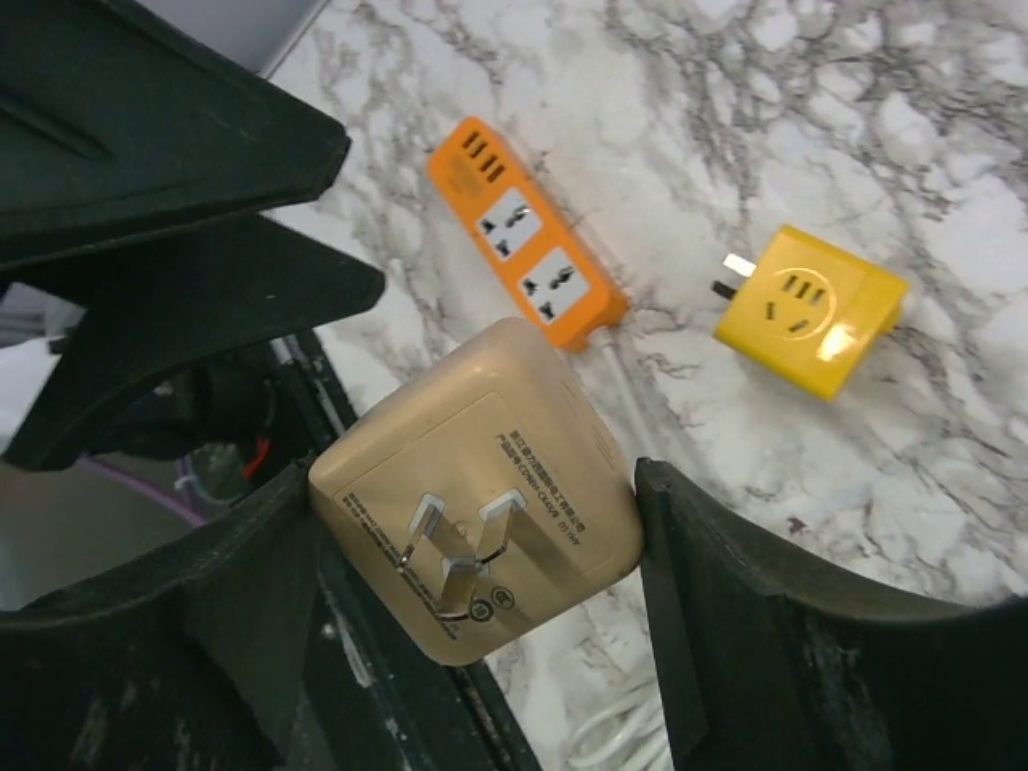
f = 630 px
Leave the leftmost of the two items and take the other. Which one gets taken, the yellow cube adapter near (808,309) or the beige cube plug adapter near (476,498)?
the yellow cube adapter
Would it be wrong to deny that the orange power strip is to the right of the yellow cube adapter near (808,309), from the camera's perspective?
no
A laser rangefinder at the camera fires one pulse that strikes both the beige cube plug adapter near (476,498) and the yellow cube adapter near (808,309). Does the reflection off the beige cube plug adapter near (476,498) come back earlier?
yes
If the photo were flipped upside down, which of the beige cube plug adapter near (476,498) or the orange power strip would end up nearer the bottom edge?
the orange power strip
